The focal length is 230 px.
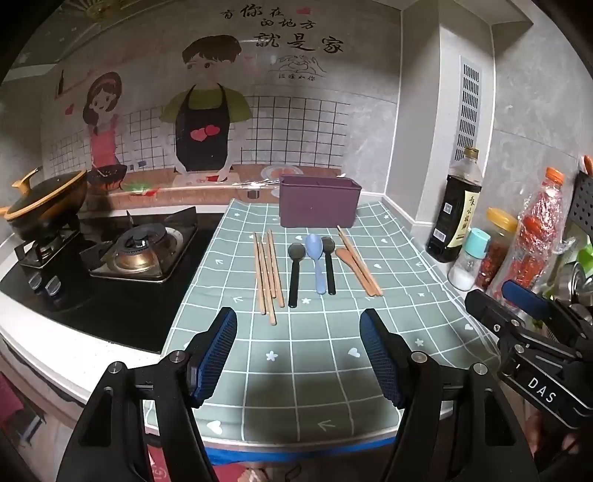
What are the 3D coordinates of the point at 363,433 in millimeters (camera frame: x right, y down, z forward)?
(64, 179, 163)

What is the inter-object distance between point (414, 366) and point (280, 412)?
0.569 ft

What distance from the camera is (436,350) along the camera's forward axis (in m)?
0.248

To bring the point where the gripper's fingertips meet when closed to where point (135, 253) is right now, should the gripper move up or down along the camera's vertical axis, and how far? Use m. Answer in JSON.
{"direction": "up", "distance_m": 0.029}

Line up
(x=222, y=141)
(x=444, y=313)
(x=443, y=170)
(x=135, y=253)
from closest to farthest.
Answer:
(x=444, y=313) → (x=135, y=253) → (x=443, y=170) → (x=222, y=141)

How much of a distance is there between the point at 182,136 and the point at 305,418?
68.3 centimetres

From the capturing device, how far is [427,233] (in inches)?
19.54

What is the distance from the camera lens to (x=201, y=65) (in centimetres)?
42.2

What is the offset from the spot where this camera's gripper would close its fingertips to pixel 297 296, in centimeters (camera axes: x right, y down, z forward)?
(-0.1, 3.4, 20.5)

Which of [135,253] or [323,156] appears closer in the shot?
[135,253]

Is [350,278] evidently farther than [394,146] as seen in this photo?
No

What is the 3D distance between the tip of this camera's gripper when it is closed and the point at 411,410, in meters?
0.089

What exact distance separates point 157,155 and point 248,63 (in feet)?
1.204

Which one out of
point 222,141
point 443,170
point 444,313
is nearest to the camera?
point 444,313

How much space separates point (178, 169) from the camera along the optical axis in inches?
22.69

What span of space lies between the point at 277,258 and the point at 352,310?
0.575ft

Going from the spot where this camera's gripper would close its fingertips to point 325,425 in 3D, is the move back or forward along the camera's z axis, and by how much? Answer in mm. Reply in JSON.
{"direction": "forward", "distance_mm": 41}

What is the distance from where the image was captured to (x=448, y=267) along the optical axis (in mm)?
434

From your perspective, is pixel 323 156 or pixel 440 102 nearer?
pixel 440 102

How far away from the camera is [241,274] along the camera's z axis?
0.373 meters

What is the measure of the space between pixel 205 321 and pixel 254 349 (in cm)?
7.8

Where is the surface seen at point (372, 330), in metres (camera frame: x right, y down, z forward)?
(0.035, 0.038, 0.099)

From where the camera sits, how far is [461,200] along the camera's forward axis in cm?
37.1

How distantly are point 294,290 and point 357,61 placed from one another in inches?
23.77

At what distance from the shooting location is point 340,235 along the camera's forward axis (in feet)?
1.663

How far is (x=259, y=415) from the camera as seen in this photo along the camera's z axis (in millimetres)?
178

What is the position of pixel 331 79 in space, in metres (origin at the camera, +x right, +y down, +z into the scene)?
(0.090, -0.451, 0.476)
